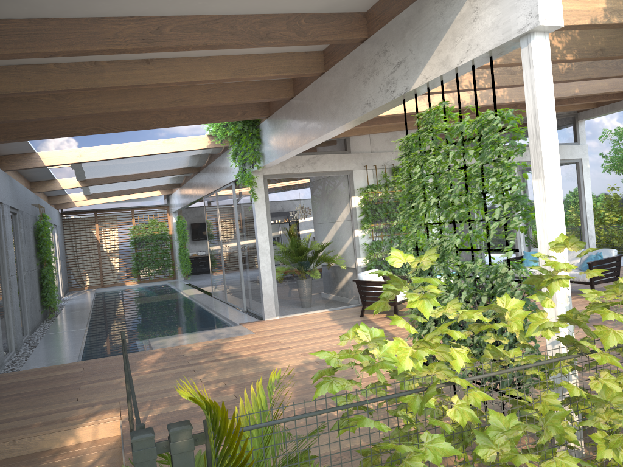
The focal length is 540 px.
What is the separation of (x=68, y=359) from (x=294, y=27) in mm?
5900

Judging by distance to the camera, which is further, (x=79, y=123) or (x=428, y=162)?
(x=79, y=123)

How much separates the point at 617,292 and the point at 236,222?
907 cm

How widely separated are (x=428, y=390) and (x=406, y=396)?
0.34ft

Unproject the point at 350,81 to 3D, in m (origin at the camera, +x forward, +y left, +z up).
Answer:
(5.72, -0.41, 1.61)

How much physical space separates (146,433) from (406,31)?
153 inches

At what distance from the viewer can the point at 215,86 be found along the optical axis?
703 cm

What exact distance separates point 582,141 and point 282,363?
9.81 meters

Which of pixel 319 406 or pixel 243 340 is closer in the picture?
pixel 319 406

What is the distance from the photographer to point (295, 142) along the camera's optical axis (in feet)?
24.4

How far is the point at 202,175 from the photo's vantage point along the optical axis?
47.2 feet

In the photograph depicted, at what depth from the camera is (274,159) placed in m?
8.40

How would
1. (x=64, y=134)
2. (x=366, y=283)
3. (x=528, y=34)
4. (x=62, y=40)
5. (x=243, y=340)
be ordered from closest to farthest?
(x=528, y=34) → (x=62, y=40) → (x=64, y=134) → (x=243, y=340) → (x=366, y=283)

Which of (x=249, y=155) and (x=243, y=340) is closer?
(x=243, y=340)

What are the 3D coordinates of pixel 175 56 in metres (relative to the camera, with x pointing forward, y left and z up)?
(5.73, 1.44, 1.88)

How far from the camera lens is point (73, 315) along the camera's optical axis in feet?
43.1

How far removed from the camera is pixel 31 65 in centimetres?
526

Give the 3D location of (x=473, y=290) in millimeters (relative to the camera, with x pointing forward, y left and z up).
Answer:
(4221, -1269, -445)

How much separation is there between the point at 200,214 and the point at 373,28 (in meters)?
20.2

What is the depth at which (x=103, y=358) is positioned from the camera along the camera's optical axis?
306 inches

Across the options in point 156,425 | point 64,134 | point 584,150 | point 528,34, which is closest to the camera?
point 528,34

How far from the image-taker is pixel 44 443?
486cm

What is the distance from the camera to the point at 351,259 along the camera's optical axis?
10490mm
